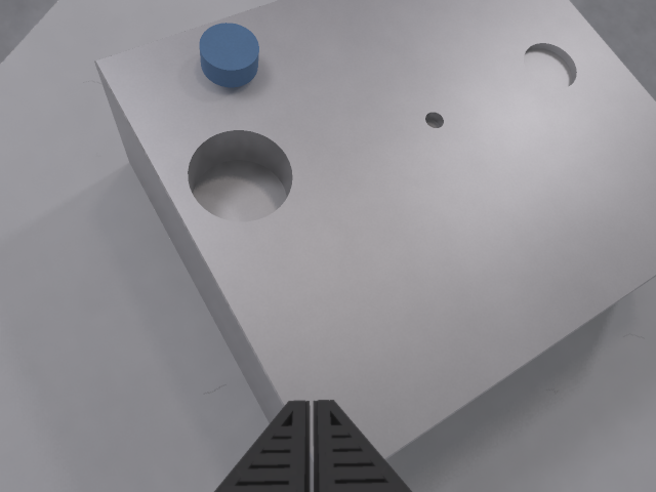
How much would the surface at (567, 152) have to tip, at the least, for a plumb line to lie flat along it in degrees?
90

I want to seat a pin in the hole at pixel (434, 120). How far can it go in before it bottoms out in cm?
0.5

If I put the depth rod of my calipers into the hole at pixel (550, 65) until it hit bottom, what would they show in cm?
0.3

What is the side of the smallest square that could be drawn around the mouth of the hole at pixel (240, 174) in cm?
3.7

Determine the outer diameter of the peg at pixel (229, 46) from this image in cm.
2.2

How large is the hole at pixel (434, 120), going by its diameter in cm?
0.8

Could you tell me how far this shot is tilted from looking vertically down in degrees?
23

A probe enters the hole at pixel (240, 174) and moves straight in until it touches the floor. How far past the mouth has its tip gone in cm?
2.2

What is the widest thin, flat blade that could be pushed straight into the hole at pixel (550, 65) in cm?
2.5

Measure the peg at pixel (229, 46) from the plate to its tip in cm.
1.0

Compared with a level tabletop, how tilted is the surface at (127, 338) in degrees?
0

